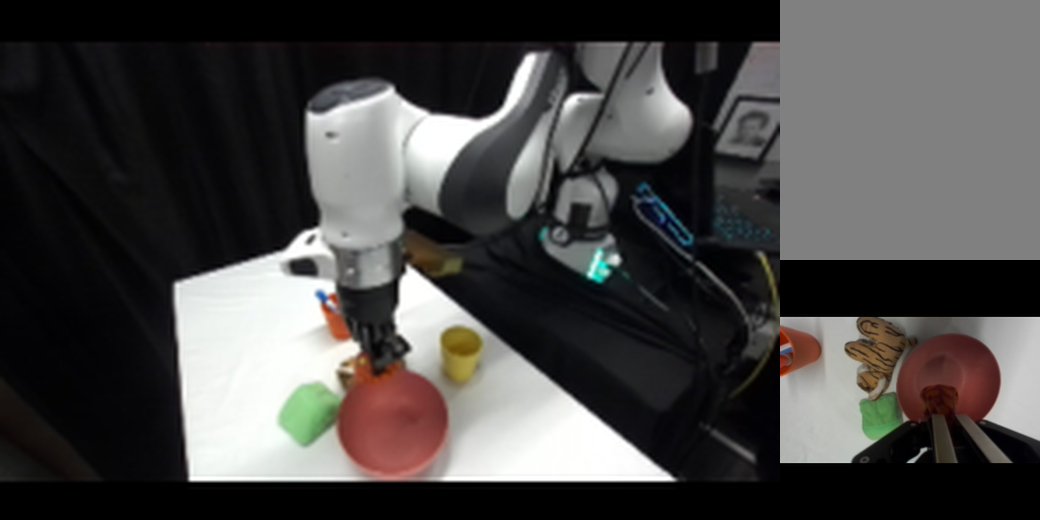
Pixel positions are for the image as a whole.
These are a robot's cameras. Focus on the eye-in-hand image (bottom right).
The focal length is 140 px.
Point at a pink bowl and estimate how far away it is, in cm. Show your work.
Location: (971, 359)
Endpoints: (898, 378), (999, 378)
Apparent size = 999 − 898 = 101 px
Real size ≈ 17.1 cm
Distance from the camera = focal length × real size / apparent size = 140 × 17.1 / 101 = 23.7 cm
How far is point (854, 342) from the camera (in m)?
0.208
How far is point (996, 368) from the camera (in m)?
0.230
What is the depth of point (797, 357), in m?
0.204
